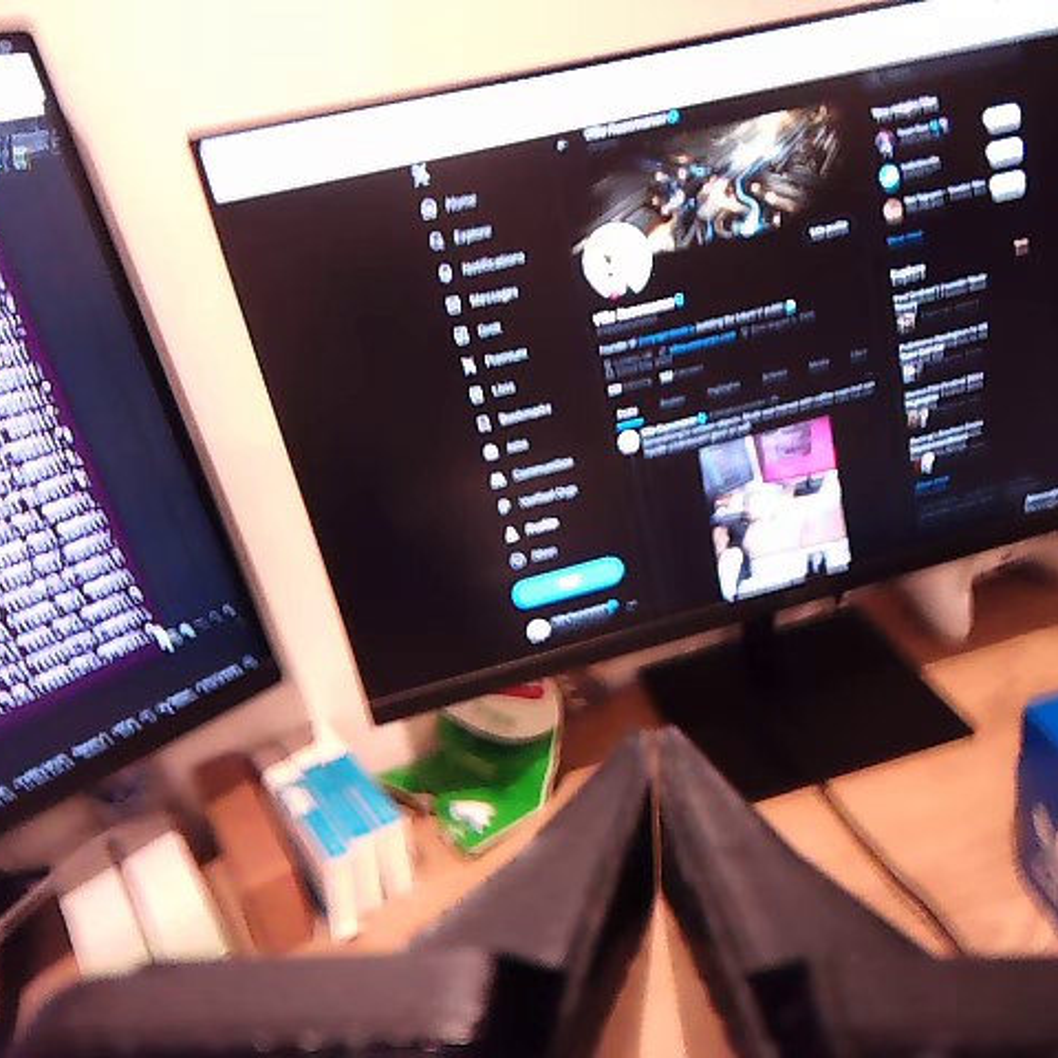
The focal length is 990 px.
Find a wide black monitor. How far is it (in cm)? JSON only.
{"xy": [713, 331], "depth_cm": 55.8}
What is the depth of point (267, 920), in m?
0.560
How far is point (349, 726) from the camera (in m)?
0.682
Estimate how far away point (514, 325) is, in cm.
53.4
